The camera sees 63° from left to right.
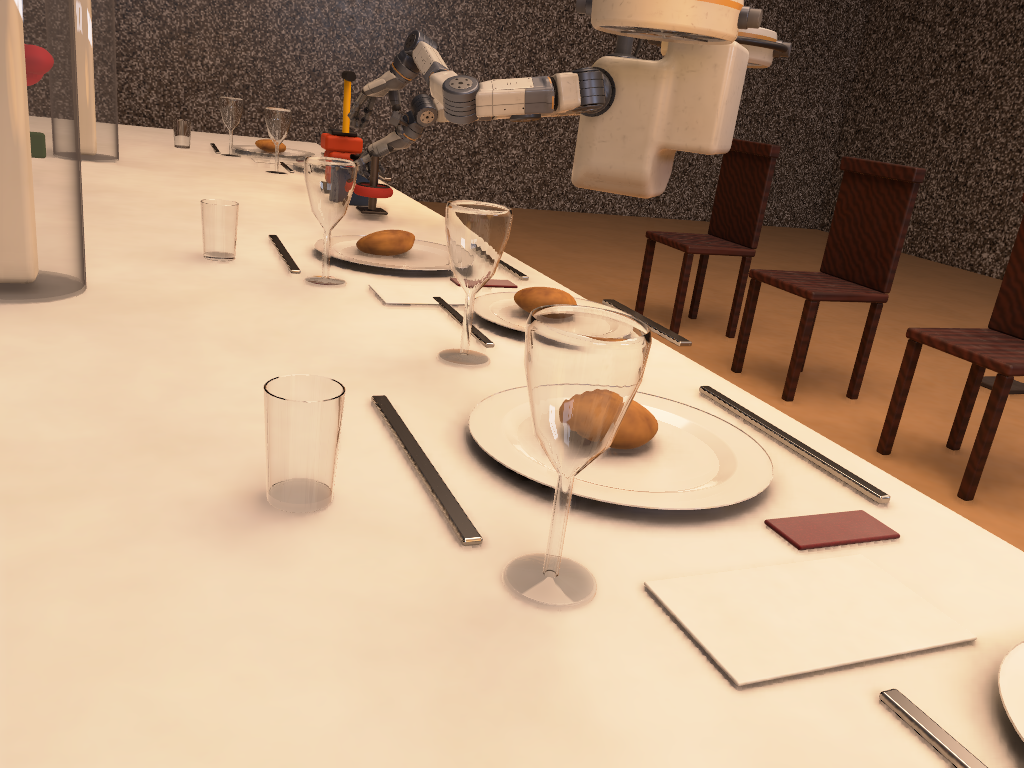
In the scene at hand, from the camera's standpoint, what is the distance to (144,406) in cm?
84.9

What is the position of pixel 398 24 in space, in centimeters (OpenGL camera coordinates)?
(-100.8, 319.2, -743.7)

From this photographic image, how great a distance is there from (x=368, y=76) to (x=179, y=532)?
7505 mm

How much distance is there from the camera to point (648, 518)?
0.751 meters

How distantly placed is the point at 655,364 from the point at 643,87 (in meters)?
0.894

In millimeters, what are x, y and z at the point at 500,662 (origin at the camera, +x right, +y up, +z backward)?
(-7, -178, -537)

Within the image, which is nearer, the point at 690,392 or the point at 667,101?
the point at 690,392

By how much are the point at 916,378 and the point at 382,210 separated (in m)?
3.106

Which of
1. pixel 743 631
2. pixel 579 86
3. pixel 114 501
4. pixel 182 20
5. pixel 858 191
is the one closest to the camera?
pixel 743 631

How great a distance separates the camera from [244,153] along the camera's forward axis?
3226 millimetres

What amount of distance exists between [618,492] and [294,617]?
12.74 inches

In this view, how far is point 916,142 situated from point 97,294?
918.6 cm

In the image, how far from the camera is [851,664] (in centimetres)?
58.1

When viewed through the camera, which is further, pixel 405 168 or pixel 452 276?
pixel 405 168

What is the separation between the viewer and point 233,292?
1301mm

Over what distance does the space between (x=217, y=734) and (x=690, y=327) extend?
431.1 centimetres

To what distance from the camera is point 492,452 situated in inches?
31.90

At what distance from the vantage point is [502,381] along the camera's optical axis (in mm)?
1058

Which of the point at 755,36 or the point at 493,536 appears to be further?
the point at 755,36

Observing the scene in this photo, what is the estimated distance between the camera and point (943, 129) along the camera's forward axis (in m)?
8.379

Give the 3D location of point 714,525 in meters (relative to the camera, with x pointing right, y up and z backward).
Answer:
(0.182, -0.127, -0.754)

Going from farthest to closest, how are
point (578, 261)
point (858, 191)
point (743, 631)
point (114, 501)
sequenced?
point (578, 261) → point (858, 191) → point (114, 501) → point (743, 631)

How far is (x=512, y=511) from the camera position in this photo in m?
0.732
